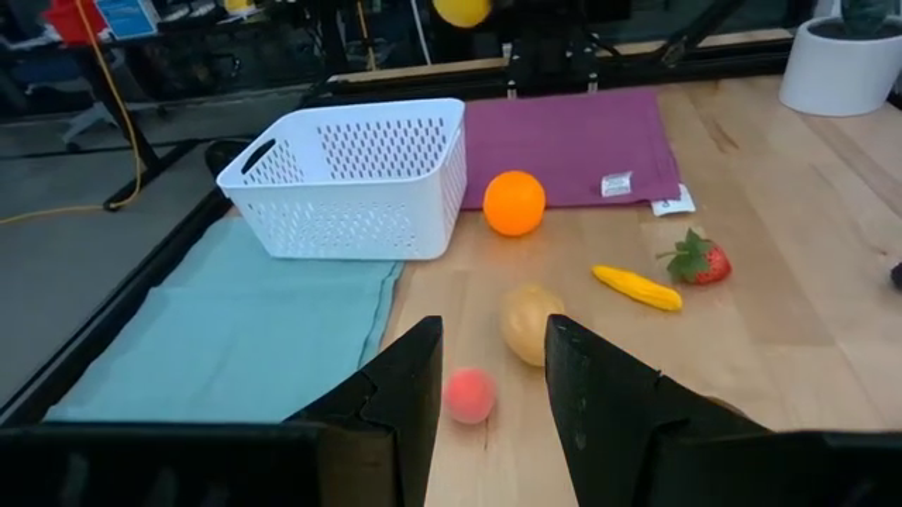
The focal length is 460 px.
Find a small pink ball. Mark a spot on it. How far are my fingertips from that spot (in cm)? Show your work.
Where the fingertips would meet: at (497, 338), depth ≈ 11.0 cm
Small pink ball: at (470, 397), depth ≈ 25.4 cm
Ahead = object depth − fingertip depth = 25.4 − 11.0 = 14.4 cm
Right of the fingertips ≈ -0.2 cm
Down from the fingertips ≈ 5.9 cm
Straight-line distance = √(ahead² + right² + down²) = √(14.4² + (-0.2)² + 5.9²) = 15.6 cm
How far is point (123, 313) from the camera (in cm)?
37.8
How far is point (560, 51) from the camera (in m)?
0.594
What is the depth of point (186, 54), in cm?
339.2
